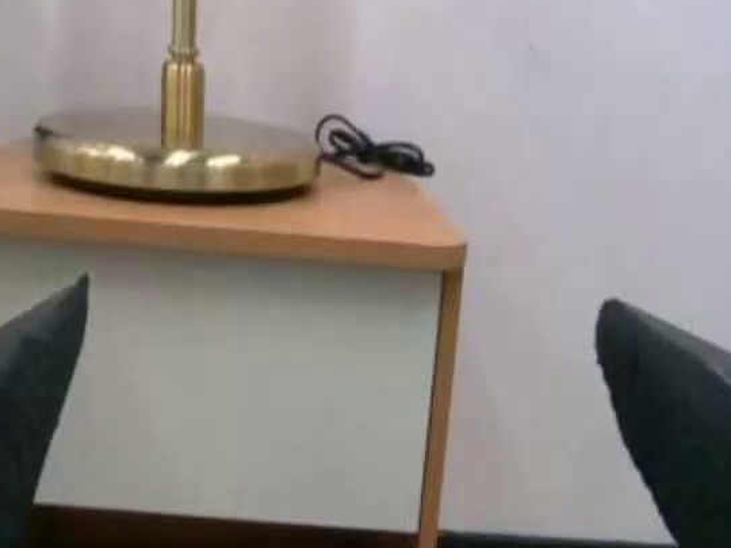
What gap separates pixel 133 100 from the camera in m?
0.764

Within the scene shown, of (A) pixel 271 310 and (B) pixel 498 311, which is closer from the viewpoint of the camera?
(A) pixel 271 310

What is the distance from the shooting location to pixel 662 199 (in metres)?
0.873

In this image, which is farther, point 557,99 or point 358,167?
point 557,99

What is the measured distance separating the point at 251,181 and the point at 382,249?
106 mm

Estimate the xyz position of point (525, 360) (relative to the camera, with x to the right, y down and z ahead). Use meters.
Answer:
(0.206, 0.086, 0.888)

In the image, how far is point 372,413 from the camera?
0.445m

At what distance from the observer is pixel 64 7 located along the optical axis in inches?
28.96

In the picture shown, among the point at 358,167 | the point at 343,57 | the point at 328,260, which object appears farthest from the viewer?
the point at 343,57

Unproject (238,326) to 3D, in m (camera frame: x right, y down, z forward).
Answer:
(-0.082, 0.026, 0.420)

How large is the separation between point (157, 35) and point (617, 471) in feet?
2.414

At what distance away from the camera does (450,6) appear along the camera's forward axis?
80.2 cm

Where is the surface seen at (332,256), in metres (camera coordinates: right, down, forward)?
(-0.022, -0.008, 0.414)

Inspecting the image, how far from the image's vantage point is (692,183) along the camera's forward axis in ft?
2.868

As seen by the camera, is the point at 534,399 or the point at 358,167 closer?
the point at 358,167

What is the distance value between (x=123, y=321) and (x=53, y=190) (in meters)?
0.096

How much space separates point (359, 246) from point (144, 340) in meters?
0.146

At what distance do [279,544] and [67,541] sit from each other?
0.830 ft

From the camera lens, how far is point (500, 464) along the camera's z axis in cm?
90.8

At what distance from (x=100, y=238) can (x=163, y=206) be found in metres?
0.048

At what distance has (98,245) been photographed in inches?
15.72

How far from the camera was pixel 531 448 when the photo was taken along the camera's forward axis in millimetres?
910

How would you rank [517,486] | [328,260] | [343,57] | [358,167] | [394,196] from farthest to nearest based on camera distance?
1. [517,486]
2. [343,57]
3. [358,167]
4. [394,196]
5. [328,260]
